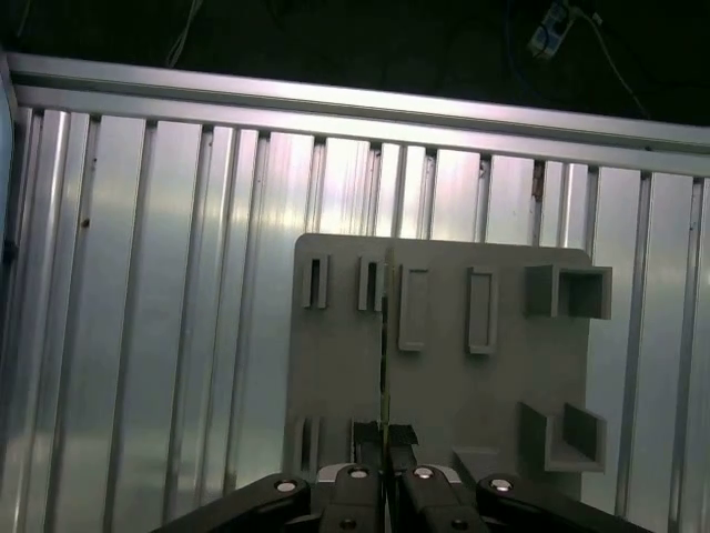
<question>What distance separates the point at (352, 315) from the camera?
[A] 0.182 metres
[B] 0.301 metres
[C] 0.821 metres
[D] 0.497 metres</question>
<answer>B</answer>
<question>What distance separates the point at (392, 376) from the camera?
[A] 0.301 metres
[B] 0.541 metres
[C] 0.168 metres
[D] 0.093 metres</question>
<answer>A</answer>
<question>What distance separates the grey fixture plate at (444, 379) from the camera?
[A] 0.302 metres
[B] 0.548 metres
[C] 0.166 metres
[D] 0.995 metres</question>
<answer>A</answer>
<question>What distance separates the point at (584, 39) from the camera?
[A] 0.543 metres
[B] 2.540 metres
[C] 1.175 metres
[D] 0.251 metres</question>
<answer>C</answer>
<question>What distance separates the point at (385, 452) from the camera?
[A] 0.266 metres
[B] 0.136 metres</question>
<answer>B</answer>
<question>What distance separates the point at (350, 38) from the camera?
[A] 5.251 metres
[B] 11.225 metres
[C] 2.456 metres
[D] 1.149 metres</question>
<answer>D</answer>
